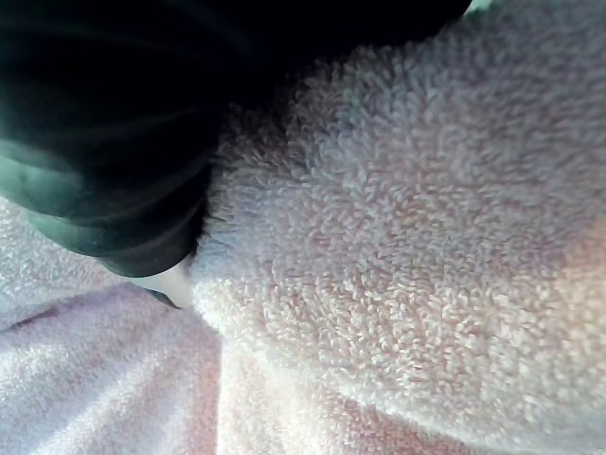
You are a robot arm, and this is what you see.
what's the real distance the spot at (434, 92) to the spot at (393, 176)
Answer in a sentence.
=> The vector from the spot at (434, 92) to the spot at (393, 176) has a length of 0.020m.
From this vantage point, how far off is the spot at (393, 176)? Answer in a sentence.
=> The range from the camera to the spot at (393, 176) is 0.068m.
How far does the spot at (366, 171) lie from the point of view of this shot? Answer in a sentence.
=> The spot at (366, 171) lies at roughly 0.068m from the camera.
